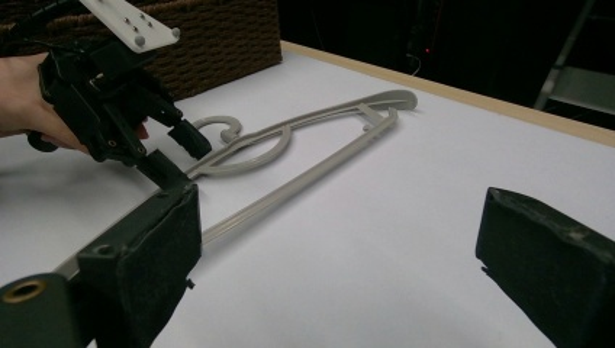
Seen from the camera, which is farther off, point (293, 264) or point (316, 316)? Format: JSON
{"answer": "point (293, 264)"}
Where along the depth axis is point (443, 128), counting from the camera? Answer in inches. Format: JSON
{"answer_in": 15.0}
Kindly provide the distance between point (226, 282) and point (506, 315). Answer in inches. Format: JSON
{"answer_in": 7.3}
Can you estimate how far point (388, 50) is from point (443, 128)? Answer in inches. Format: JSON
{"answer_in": 58.5}
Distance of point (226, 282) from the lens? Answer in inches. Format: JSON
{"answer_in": 8.8}
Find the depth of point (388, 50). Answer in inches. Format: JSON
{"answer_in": 67.1}
